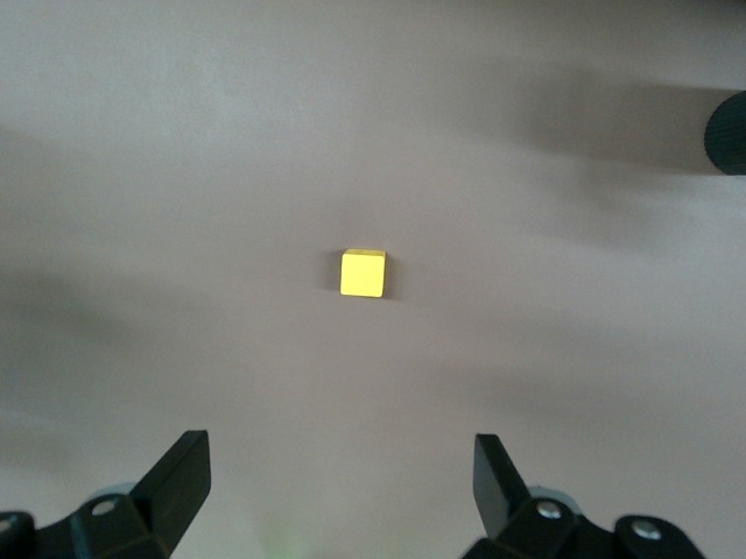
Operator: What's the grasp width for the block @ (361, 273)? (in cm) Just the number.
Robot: 4.9
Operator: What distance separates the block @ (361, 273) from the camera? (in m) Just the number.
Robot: 0.532
